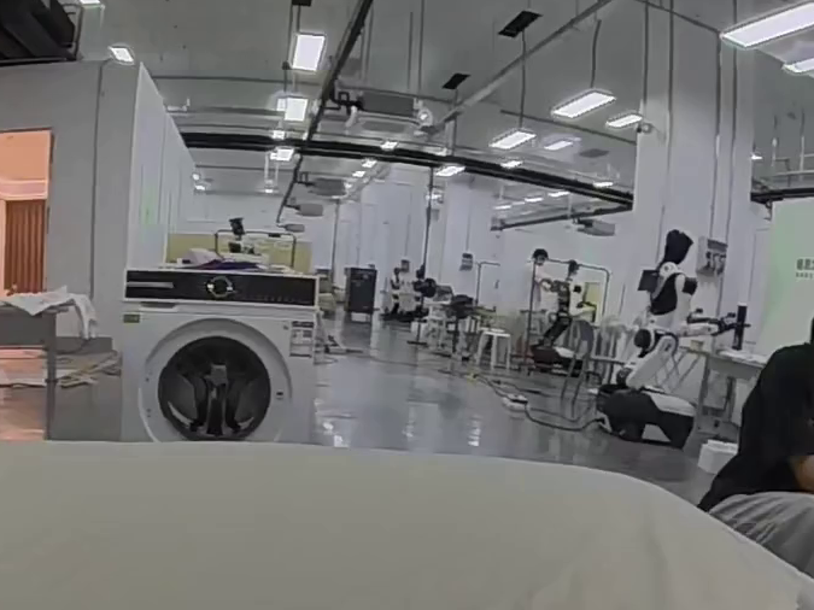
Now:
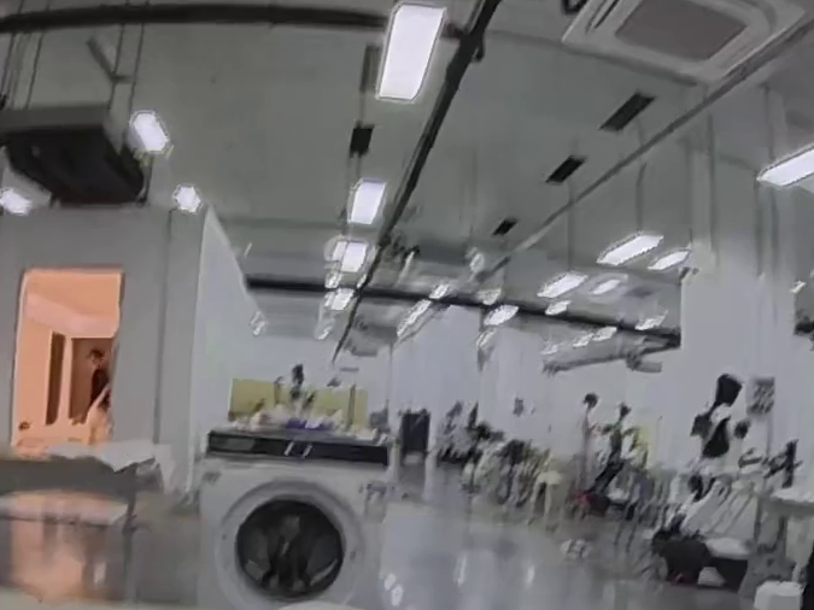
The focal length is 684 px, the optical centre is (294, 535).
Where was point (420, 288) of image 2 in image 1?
[366, 142]
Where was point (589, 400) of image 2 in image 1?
[537, 256]
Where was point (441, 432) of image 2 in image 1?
[388, 289]
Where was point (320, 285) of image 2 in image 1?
[262, 139]
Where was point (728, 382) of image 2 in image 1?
[678, 238]
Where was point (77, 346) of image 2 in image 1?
[10, 211]
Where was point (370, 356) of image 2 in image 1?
[316, 214]
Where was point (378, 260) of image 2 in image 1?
[321, 114]
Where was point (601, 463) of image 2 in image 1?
[549, 319]
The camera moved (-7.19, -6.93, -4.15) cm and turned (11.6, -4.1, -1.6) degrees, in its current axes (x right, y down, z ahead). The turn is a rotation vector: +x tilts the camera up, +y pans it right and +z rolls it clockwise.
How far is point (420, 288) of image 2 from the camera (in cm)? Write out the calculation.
Same point in image 1: (366, 142)
Lens distortion: too large to triangulate
Depth by eye: about 794.2 cm
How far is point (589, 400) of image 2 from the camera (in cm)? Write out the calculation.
Same point in image 1: (537, 256)
Lens distortion: too large to triangulate
Depth by eye: about 750.9 cm
